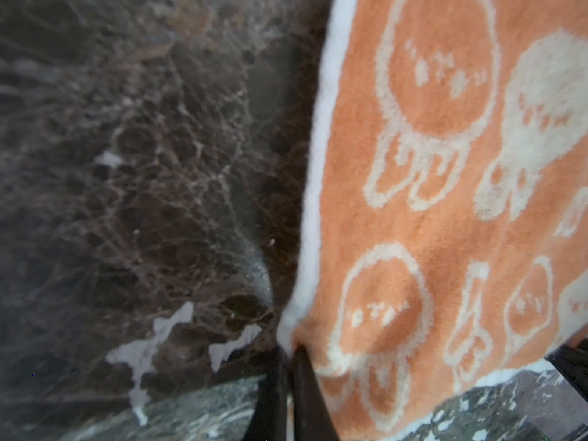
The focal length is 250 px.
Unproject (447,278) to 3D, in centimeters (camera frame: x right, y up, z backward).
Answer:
(6.1, -2.2, -10.1)

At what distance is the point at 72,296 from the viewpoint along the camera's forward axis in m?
0.062

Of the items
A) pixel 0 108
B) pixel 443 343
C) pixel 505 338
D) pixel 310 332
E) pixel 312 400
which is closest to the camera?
pixel 0 108

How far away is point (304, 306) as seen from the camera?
85 mm

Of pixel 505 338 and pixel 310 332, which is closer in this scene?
pixel 310 332

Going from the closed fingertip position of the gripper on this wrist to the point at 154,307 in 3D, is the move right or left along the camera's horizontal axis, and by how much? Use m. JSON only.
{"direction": "left", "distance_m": 0.038}

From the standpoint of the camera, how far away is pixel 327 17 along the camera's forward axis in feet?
0.210

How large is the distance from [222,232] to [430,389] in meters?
0.117

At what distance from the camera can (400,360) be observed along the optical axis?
0.348 feet

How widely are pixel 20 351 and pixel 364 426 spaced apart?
0.119 metres

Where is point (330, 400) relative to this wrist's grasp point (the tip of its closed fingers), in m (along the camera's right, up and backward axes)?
(0.017, -0.016, -0.004)

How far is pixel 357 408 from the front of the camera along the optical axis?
0.336ft

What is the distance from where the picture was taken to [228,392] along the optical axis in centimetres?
9.2

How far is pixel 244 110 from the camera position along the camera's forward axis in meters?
0.064

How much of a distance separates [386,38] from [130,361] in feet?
0.369

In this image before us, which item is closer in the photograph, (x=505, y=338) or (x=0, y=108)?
(x=0, y=108)

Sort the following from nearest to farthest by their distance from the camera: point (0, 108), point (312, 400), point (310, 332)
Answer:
point (0, 108) < point (312, 400) < point (310, 332)

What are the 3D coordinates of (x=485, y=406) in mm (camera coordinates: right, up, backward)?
(148, -134, -195)

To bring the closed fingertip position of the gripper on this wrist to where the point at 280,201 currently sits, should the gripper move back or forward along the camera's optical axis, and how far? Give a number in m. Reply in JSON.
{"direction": "back", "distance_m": 0.018}

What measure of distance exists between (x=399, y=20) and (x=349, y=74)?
0.017m

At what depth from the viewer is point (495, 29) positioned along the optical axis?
7.4 centimetres

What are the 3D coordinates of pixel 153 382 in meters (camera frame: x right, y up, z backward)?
(-0.046, -0.049, -0.079)

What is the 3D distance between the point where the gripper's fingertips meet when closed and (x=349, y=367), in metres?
0.027

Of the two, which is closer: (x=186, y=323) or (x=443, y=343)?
(x=186, y=323)

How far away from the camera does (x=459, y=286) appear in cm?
10.3

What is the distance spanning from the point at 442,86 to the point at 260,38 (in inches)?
2.08

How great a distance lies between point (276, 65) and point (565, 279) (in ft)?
0.630
